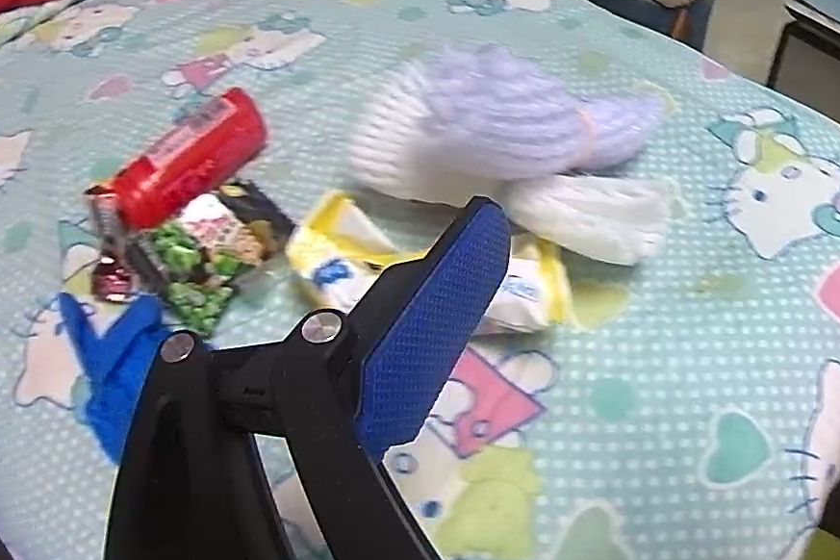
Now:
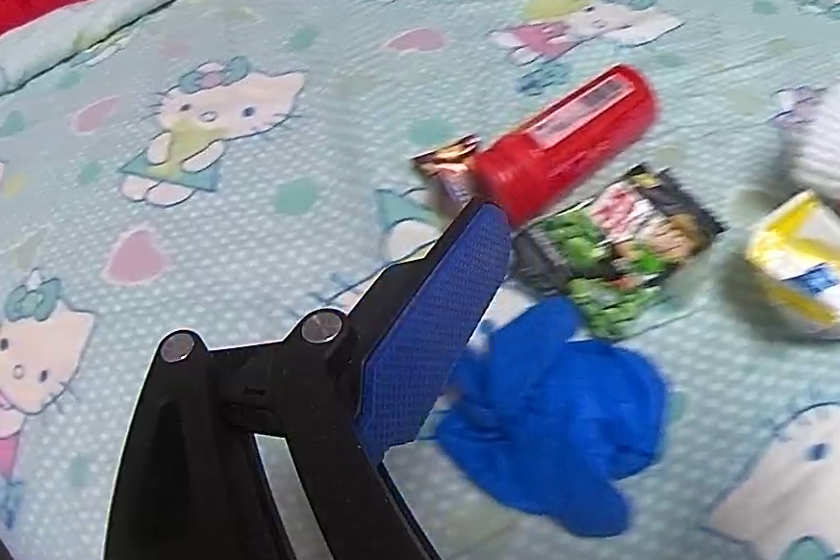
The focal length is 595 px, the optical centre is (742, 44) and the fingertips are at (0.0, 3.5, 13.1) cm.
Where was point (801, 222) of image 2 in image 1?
[335, 219]
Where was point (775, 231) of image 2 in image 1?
[316, 229]
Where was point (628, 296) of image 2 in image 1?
[210, 296]
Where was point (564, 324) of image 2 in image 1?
[143, 317]
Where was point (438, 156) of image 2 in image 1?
[101, 188]
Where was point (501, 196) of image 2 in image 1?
[131, 216]
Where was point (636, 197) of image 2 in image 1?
[223, 207]
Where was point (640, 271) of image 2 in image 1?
[219, 273]
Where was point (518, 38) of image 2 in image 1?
[182, 75]
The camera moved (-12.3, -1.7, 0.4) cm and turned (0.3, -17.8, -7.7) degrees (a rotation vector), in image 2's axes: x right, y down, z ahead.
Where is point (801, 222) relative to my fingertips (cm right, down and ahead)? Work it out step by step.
Same point in image 1: (335, 219)
Lens distortion: too large to triangulate
Depth by eye ≈ 21.7 cm
Right of the camera ≈ 2.2 cm
Down from the camera ≈ 6.7 cm
From the fingertips = (right, down, depth) - fingertips = (2.2, 6.7, 21.7) - (0.0, 3.5, 13.1) = (2.2, 3.2, 8.6) cm
Between the fingers? no
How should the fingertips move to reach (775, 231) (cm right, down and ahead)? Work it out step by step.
Same point in image 1: (316, 229)
Lens distortion: too large to triangulate
Depth by eye ≈ 21.3 cm
Right of the camera ≈ 1.2 cm
Down from the camera ≈ 6.9 cm
From the fingertips = (right, down, depth) - fingertips = (1.2, 6.9, 21.3) - (0.0, 3.5, 13.1) = (1.2, 3.4, 8.2) cm
Between the fingers? no
